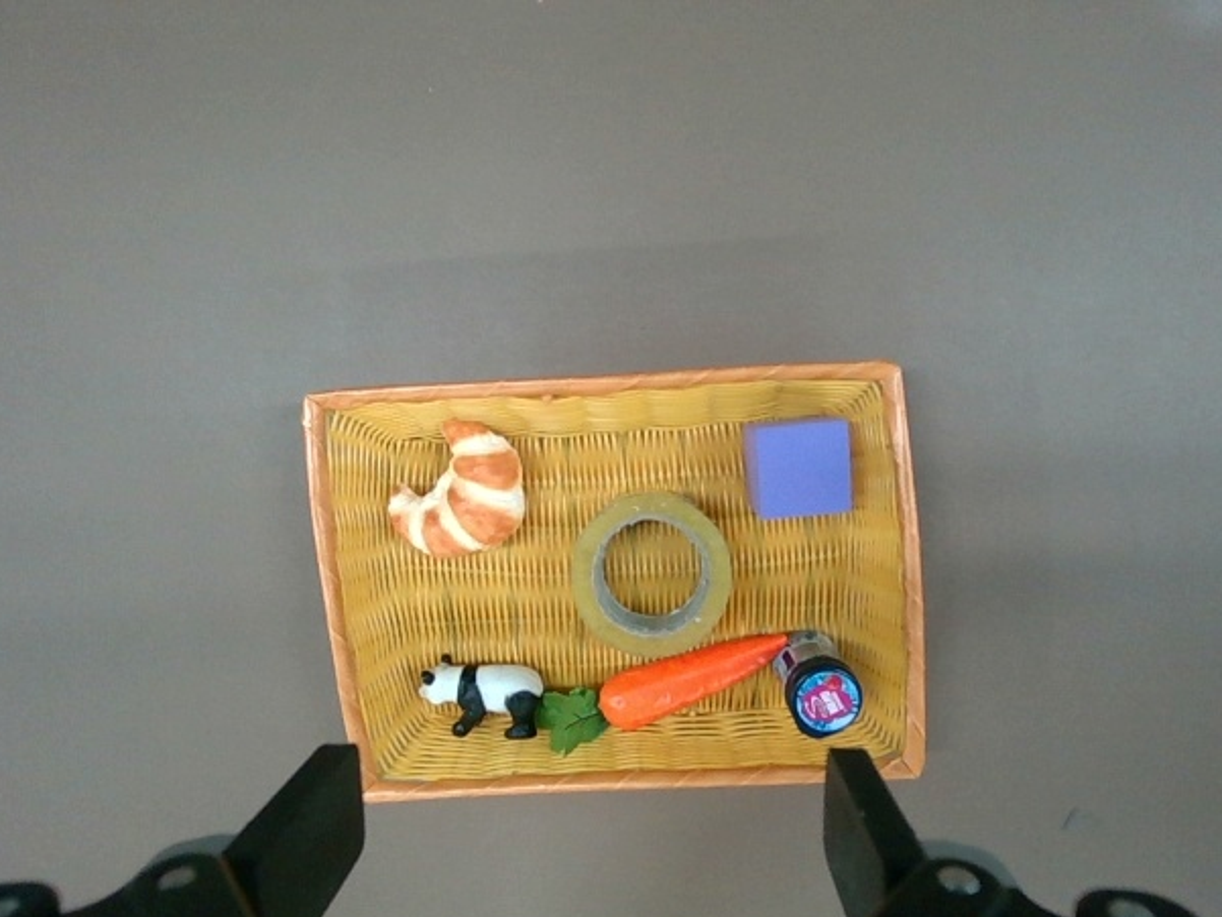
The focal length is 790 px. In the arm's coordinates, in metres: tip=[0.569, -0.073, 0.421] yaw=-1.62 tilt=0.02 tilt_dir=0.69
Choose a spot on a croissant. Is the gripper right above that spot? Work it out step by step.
Croissant: at (470, 509)
Going straight down, the gripper lands at: (639, 541)
Gap right in the image ≈ -0.113 m
Gap up in the image ≈ 0.029 m
Image right, in the arm's axes = (cos(yaw), sin(yaw)) = (cos(-1.62), sin(-1.62)) = (-0.049, -0.999)
Image up, in the arm's axes = (-sin(yaw), cos(yaw)) = (0.999, -0.049)
Move = gap right × image right + gap up × image up = -0.113 × (-0.049, -0.999) + 0.029 × (0.999, -0.049) = (0.035, 0.111) m
Goal = tip + move = (0.569, -0.073) + (0.035, 0.111) = (0.604, 0.038) m
Length of the move = √(0.035² + 0.111²) = 0.116 m
Lined up (within 0.02 m)? 0.116 ≥ 0.02, so no
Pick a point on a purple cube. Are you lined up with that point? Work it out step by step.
Purple cube: at (796, 458)
Going straight down, the gripper lands at: (639, 541)
Gap right in the image ≈ 0.103 m
Gap up in the image ≈ 0.061 m
Image right, in the arm's axes = (cos(yaw), sin(yaw)) = (cos(-1.62), sin(-1.62)) = (-0.049, -0.999)
Image up, in the arm's axes = (-sin(yaw), cos(yaw)) = (0.999, -0.049)
Move = gap right × image right + gap up × image up = 0.103 × (-0.049, -0.999) + 0.061 × (0.999, -0.049) = (0.056, -0.106) m
Goal = tip + move = (0.569, -0.073) + (0.056, -0.106) = (0.625, -0.179) m
Length of the move = √(0.056² + (-0.106)²) = 0.120 m
Lined up (within 0.02 m)? 0.120 ≥ 0.02, so no
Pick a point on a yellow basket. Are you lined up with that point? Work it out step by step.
Yellow basket: at (598, 438)
Going straight down, the gripper lands at: (639, 541)
Gap right in the image ≈ -0.029 m
Gap up in the image ≈ 0.076 m
Image right, in the arm's axes = (cos(yaw), sin(yaw)) = (cos(-1.62), sin(-1.62)) = (-0.049, -0.999)
Image up, in the arm's axes = (-sin(yaw), cos(yaw)) = (0.999, -0.049)
Move = gap right × image right + gap up × image up = -0.029 × (-0.049, -0.999) + 0.076 × (0.999, -0.049) = (0.077, 0.025) m
Goal = tip + move = (0.569, -0.073) + (0.077, 0.025) = (0.646, -0.048) m
Length of the move = √(0.077² + 0.025²) = 0.081 m
Lined up (within 0.02 m)? 0.081 ≥ 0.02, so no
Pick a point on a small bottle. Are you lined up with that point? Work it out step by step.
Small bottle: at (824, 692)
Going straight down, the gripper lands at: (639, 541)
Gap right in the image ≈ 0.118 m
Gap up in the image ≈ -0.088 m
Image right, in the arm's axes = (cos(yaw), sin(yaw)) = (cos(-1.62), sin(-1.62)) = (-0.049, -0.999)
Image up, in the arm's axes = (-sin(yaw), cos(yaw)) = (0.999, -0.049)
Move = gap right × image right + gap up × image up = 0.118 × (-0.049, -0.999) + (-0.088) × (0.999, -0.049) = (-0.094, -0.114) m
Goal = tip + move = (0.569, -0.073) + (-0.094, -0.114) = (0.475, -0.187) m
Length of the move = √((-0.094)² + (-0.114)²) = 0.148 m
Lined up (within 0.02 m)? 0.148 ≥ 0.02, so no
